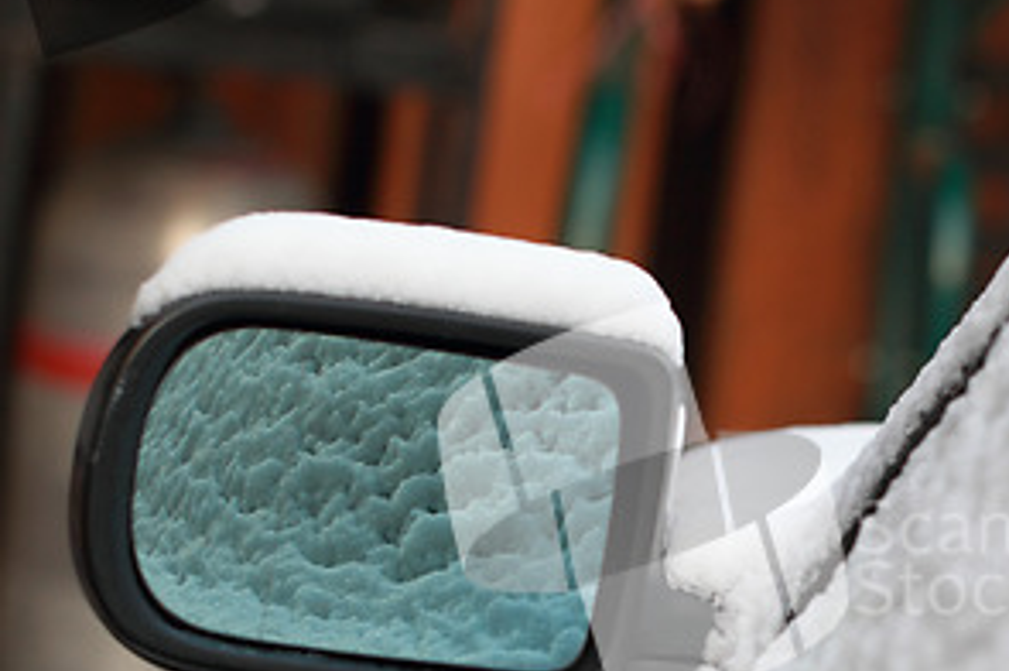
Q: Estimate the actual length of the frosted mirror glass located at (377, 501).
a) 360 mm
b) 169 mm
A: b)
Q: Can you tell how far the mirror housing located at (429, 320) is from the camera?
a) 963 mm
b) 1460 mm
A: a)
